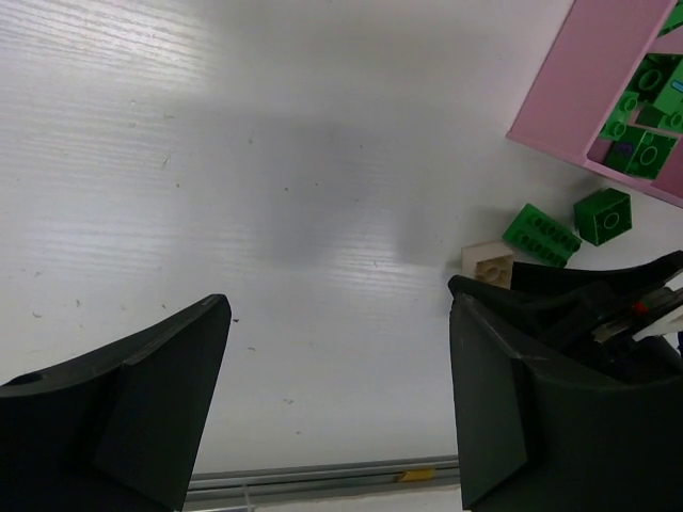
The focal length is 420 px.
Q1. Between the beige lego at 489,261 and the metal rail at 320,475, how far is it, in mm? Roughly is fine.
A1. 260mm

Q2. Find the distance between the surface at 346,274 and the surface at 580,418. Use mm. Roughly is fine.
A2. 249mm

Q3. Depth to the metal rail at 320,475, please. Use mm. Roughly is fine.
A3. 403mm

